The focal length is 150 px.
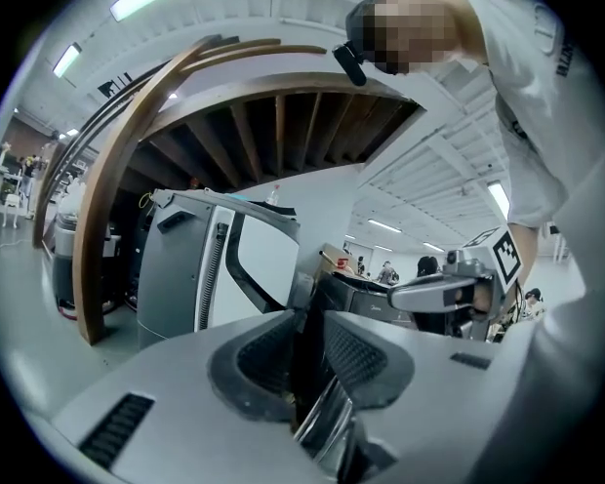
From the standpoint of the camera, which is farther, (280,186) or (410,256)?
(410,256)

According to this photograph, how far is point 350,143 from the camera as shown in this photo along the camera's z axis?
5.215 feet

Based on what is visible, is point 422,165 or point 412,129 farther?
point 422,165

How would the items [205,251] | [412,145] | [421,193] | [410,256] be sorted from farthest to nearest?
[410,256]
[421,193]
[412,145]
[205,251]

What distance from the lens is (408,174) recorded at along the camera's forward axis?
197.1cm

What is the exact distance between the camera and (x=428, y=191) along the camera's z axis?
214.1 cm

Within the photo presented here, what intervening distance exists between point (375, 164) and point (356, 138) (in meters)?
0.511

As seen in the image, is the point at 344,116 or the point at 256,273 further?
the point at 344,116

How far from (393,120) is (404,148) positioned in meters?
0.344

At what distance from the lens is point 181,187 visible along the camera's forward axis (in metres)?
1.142

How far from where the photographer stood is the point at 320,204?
1946 mm

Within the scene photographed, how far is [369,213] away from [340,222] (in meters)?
2.464

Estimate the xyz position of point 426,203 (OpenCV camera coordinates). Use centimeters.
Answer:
(265.6, -82.7, 251.0)

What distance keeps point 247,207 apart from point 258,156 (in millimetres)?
1153

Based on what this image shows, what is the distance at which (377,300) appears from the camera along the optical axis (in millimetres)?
509

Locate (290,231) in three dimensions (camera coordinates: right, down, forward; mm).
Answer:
(-51, -43, 613)

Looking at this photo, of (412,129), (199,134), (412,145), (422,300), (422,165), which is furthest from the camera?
(422,165)

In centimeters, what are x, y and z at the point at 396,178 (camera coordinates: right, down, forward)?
(164.8, -112.9, 218.7)

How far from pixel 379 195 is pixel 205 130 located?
3.196 meters

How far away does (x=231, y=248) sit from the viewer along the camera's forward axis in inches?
19.59

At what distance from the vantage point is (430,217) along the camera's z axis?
2.923 meters

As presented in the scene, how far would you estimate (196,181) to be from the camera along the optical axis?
3.576 feet

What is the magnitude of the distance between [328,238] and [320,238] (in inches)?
4.69
